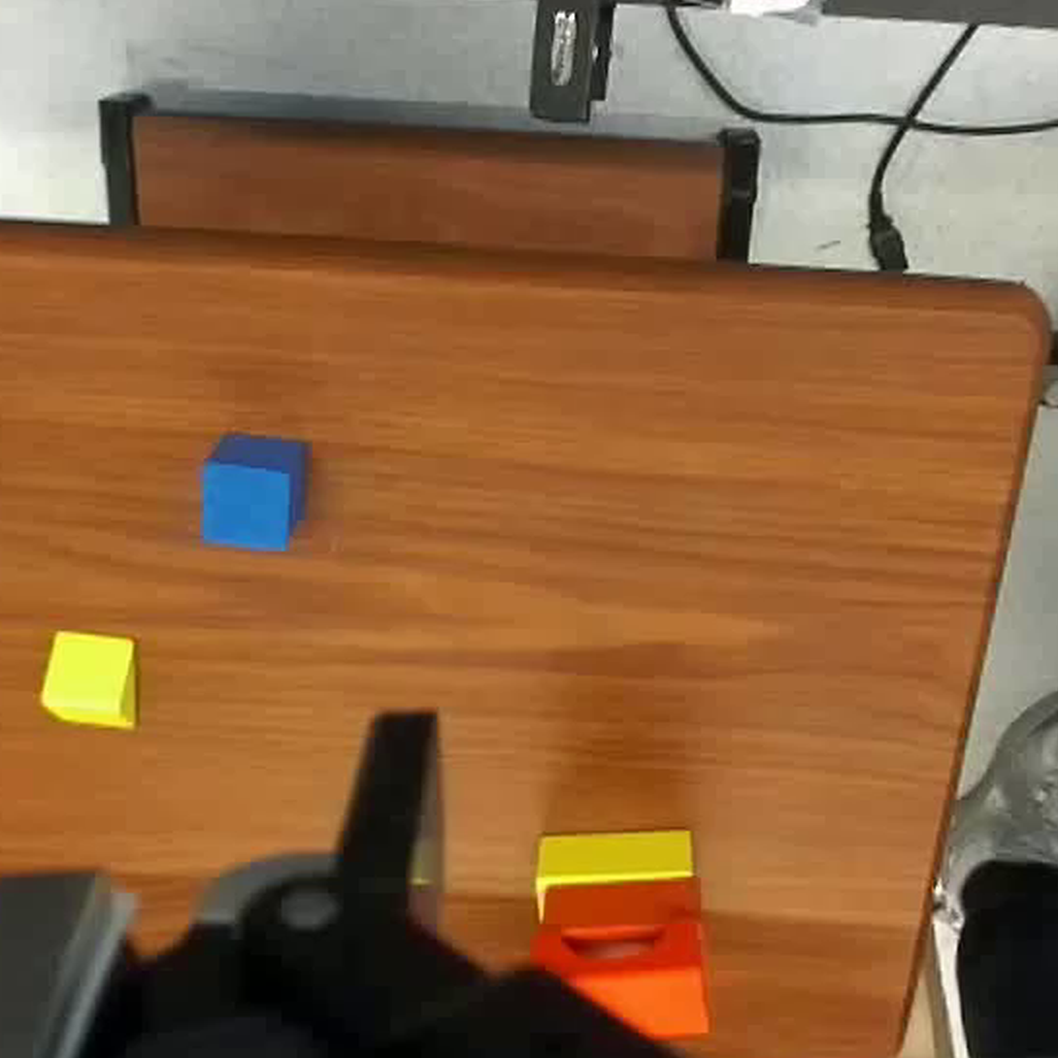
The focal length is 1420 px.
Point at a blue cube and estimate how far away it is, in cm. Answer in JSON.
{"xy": [259, 464], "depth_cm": 48.0}
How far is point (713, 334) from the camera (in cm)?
47.9
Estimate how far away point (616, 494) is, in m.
0.510
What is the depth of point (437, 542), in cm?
52.3
